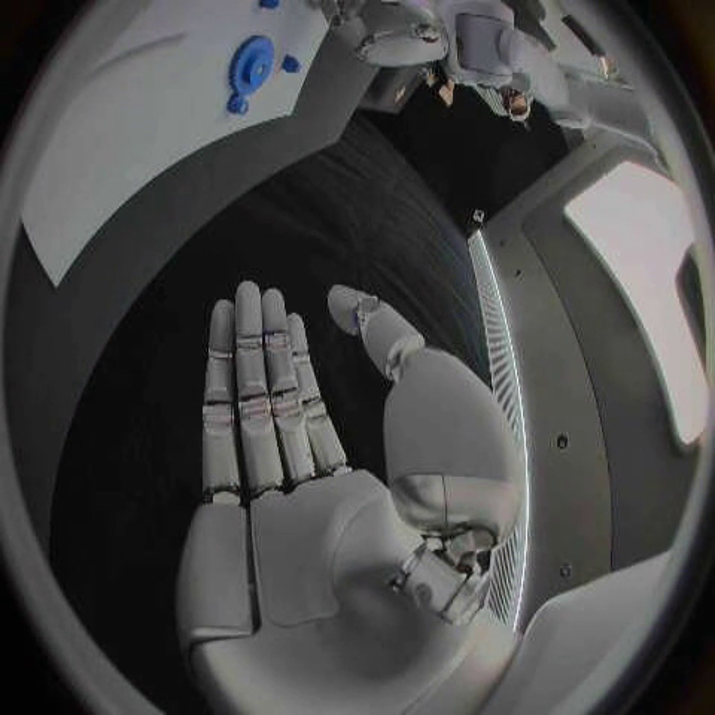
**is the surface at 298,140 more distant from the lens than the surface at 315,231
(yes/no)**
No.

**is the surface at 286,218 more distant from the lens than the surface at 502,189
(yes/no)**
No.

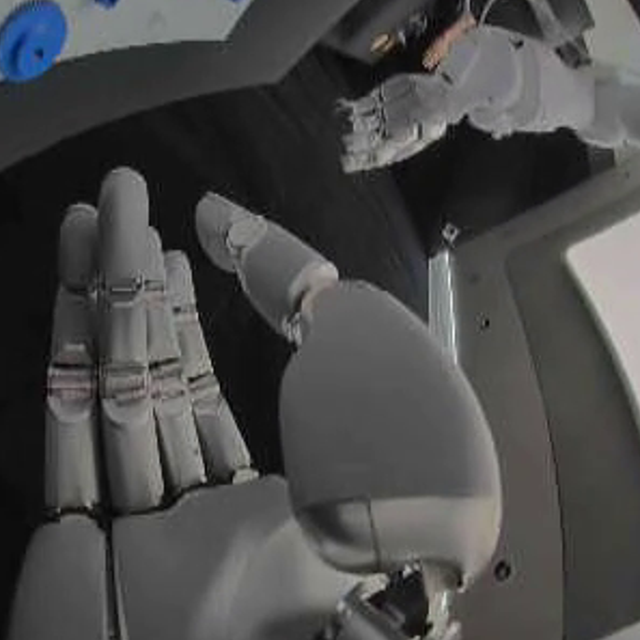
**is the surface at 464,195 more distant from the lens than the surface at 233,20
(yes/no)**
Yes.

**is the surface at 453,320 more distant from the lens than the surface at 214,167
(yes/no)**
Yes.

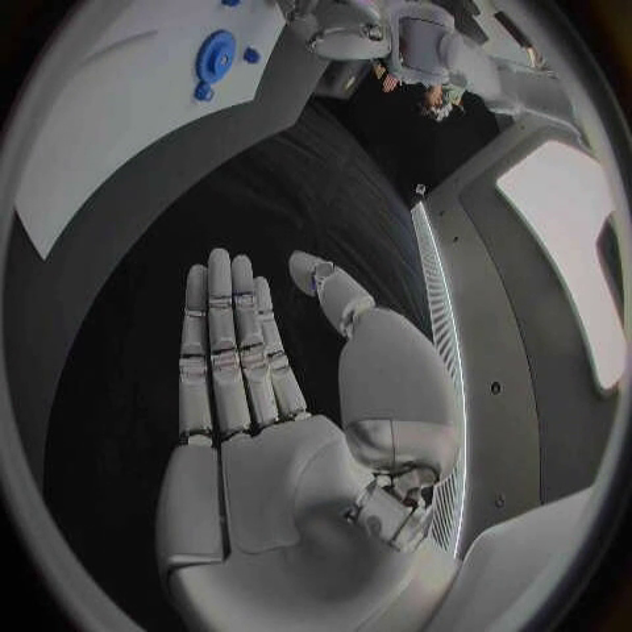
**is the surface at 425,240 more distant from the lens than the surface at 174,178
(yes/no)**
Yes.

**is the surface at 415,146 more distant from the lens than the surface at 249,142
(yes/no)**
Yes.

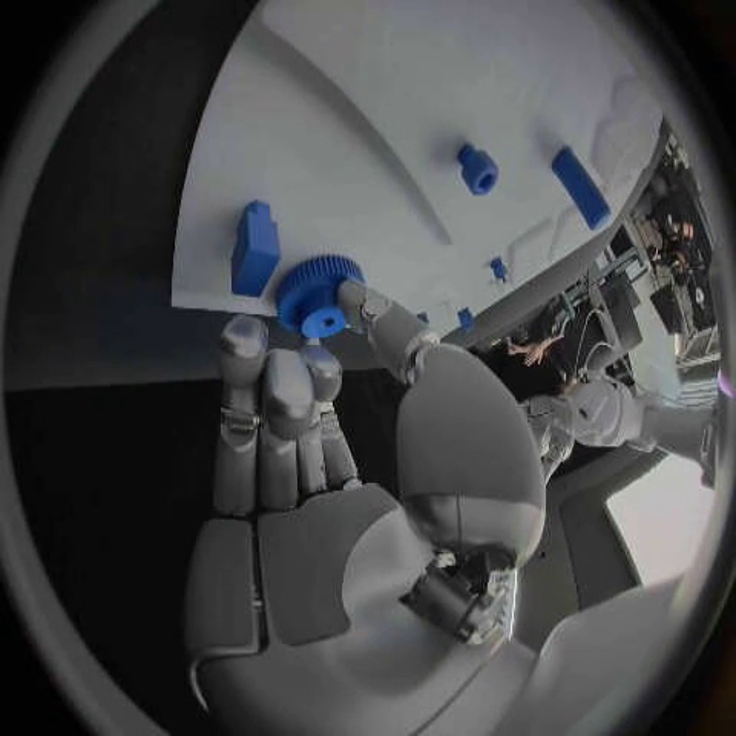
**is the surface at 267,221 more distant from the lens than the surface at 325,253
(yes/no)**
No.

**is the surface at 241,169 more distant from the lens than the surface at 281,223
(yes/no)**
No.

